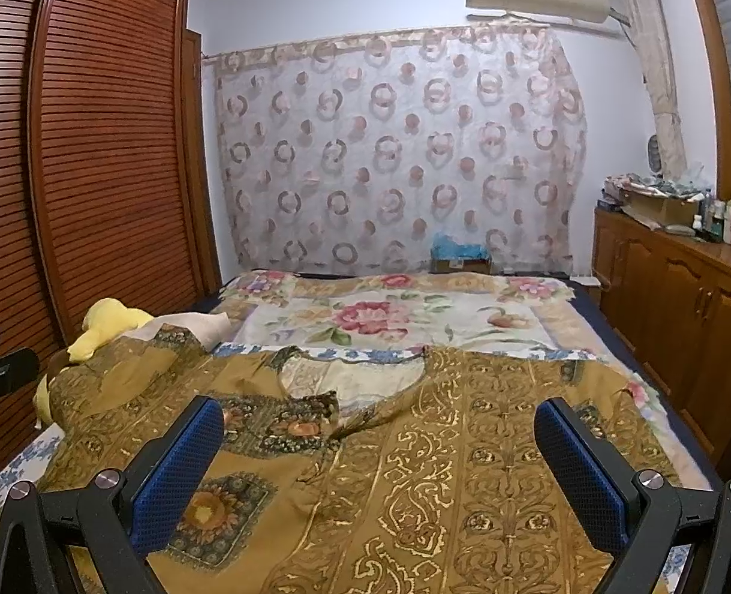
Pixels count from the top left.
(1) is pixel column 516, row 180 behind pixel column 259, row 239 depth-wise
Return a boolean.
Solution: false
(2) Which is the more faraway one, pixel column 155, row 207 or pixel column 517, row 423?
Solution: pixel column 155, row 207
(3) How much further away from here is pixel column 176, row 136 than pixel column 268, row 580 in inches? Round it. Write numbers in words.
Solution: forty-one inches
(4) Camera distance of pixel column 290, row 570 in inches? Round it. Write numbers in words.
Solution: eight inches
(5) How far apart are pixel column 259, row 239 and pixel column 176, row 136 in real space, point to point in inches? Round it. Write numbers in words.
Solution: forty-five inches
